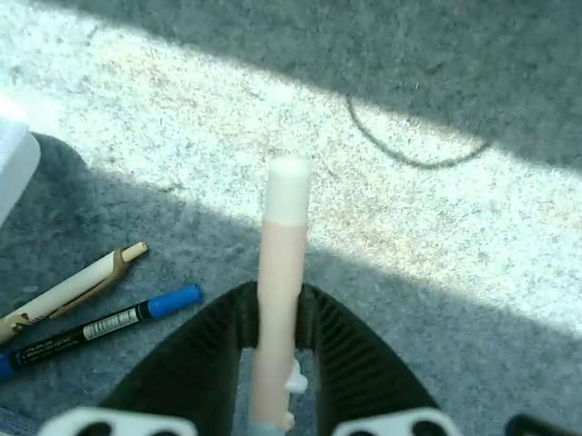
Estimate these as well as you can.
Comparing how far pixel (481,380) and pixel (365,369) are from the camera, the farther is pixel (481,380).
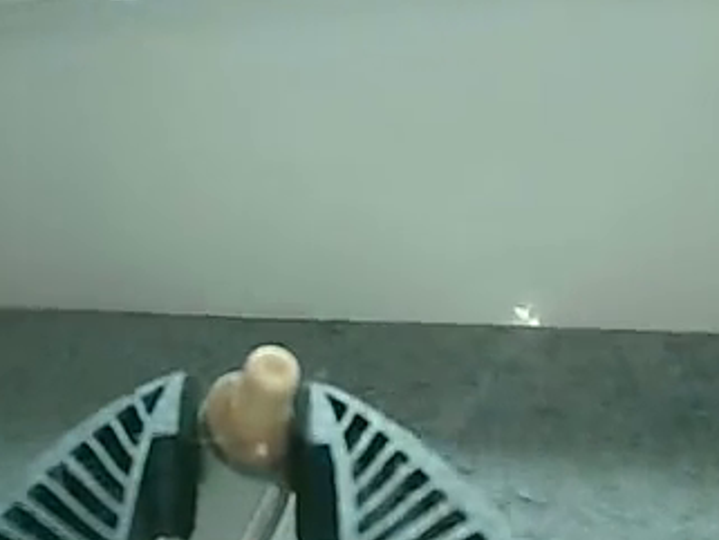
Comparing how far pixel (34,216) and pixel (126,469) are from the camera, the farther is pixel (34,216).
